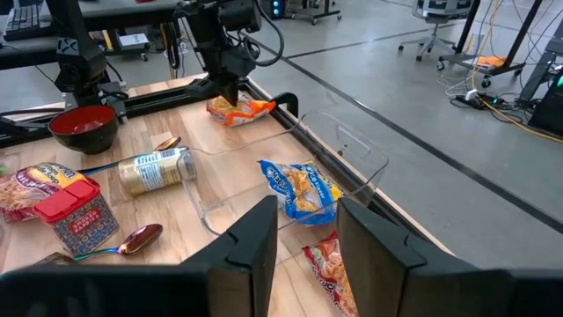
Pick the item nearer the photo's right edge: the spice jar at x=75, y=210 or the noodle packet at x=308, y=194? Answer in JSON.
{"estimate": "the noodle packet"}
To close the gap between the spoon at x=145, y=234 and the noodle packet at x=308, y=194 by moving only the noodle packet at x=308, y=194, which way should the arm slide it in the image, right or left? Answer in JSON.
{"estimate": "left"}
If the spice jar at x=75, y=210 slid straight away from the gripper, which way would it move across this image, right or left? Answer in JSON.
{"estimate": "left"}
